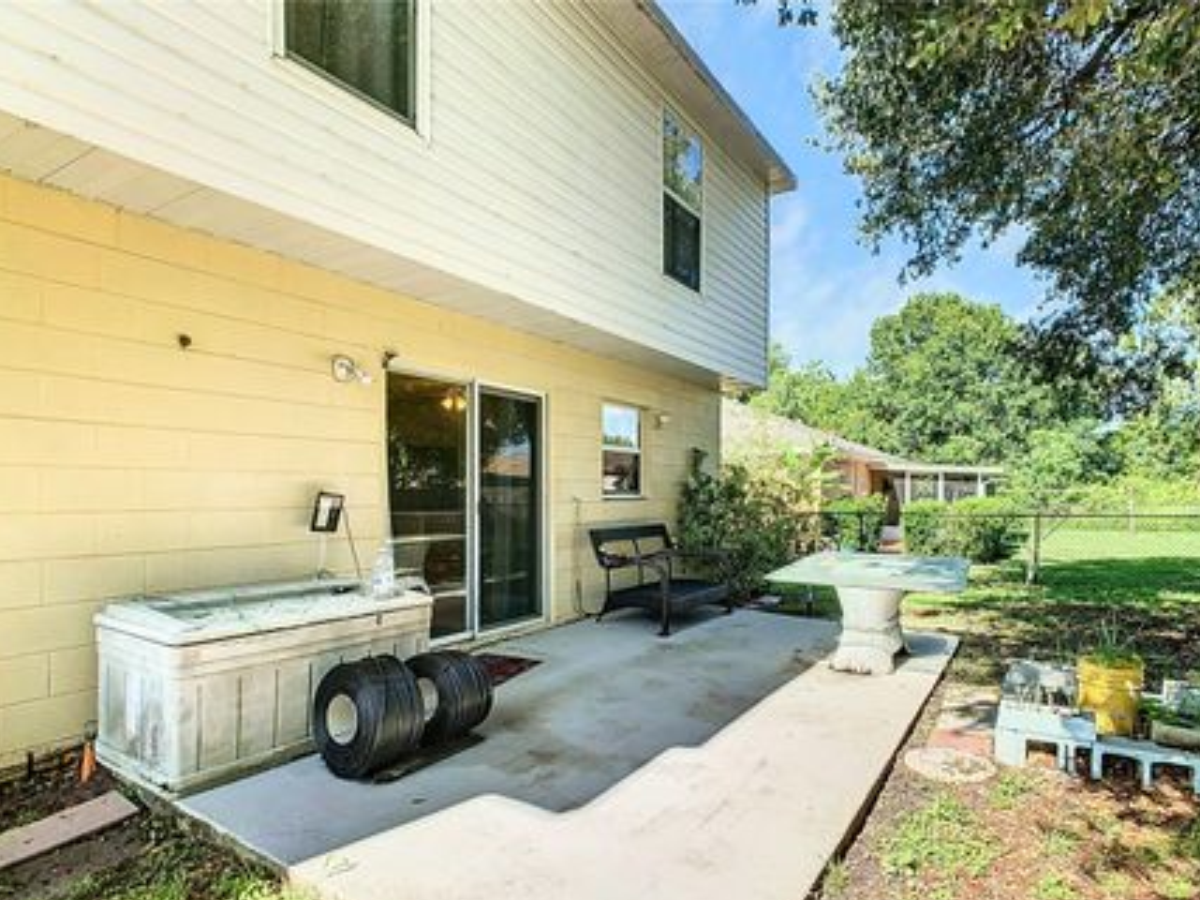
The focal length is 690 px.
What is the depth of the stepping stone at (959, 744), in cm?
395.3
